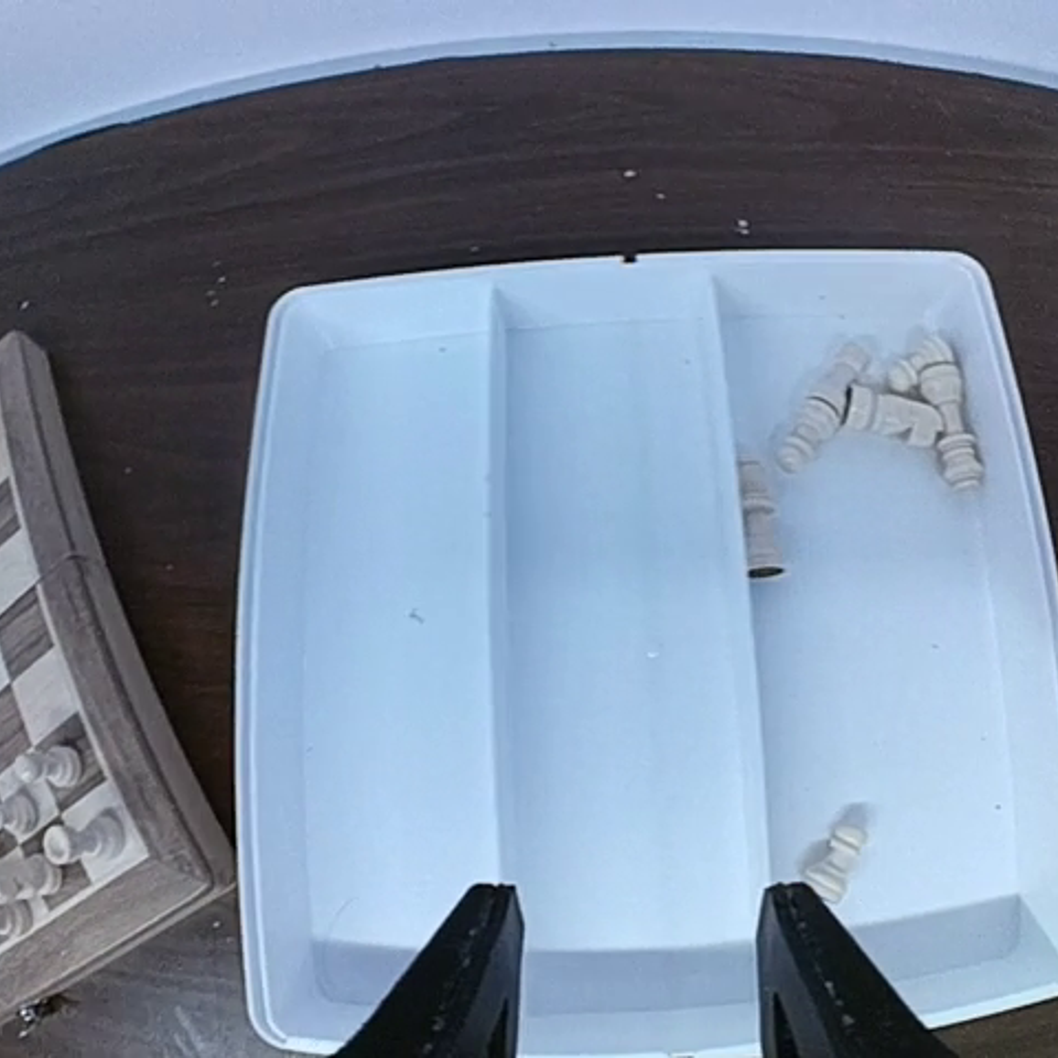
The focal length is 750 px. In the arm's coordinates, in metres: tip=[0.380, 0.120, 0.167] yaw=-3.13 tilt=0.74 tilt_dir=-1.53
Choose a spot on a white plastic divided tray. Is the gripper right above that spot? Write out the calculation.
White plastic divided tray: pixel (519, 673)
Going straight down, the gripper lands at: (648, 830)
Gap right in the image ~ -0.043 m
Gap up in the image ~ 0.055 m
Image right, in the arm's axes = (cos(yaw), sin(yaw)) = (cos(-3.13), sin(-3.13)) = (-1.000, -0.012)
Image up, in the arm's axes = (-sin(yaw), cos(yaw)) = (0.012, -1.000)
Move = gap right * image right + gap up * image up = -0.043 * (-1.000, -0.012) + 0.055 * (0.012, -1.000) = (0.044, -0.054) m
Goal = tip + move = (0.380, 0.120) + (0.044, -0.054) = (0.424, 0.066) m
Length of the move = sqrt(0.044**2 + (-0.054)**2) = 0.070 m
Lined up (within 0.02 m)? 0.070 >= 0.02, so no
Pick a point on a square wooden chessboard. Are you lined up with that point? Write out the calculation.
Square wooden chessboard: pixel (25, 660)
Going straight down, the gripper lands at: (648, 830)
Gap right in the image ~ -0.248 m
Gap up in the image ~ 0.046 m
Image right, in the arm's axes = (cos(yaw), sin(yaw)) = (cos(-3.13), sin(-3.13)) = (-1.000, -0.012)
Image up, in the arm's axes = (-sin(yaw), cos(yaw)) = (0.012, -1.000)
Move = gap right * image right + gap up * image up = -0.248 * (-1.000, -0.012) + 0.046 * (0.012, -1.000) = (0.249, -0.043) m
Goal = tip + move = (0.380, 0.120) + (0.249, -0.043) = (0.629, 0.077) m
Length of the move = sqrt(0.249**2 + (-0.043)**2) = 0.253 m
Lined up (within 0.02 m)? 0.253 >= 0.02, so no
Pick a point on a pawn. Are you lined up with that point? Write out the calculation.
Pawn: pixel (98, 838)
Going straight down, the gripper lands at: (648, 830)
Gap right in the image ~ -0.195 m
Gap up in the image ~ -0.017 m
Image right, in the arm's axes = (cos(yaw), sin(yaw)) = (cos(-3.13), sin(-3.13)) = (-1.000, -0.012)
Image up, in the arm's axes = (-sin(yaw), cos(yaw)) = (0.012, -1.000)
Move = gap right * image right + gap up * image up = -0.195 * (-1.000, -0.012) + (-0.017) * (0.012, -1.000) = (0.195, 0.019) m
Goal = tip + move = (0.380, 0.120) + (0.195, 0.019) = (0.575, 0.139) m
Length of the move = sqrt(0.195**2 + 0.019**2) = 0.196 m
Lined up (within 0.02 m)? 0.196 >= 0.02, so no
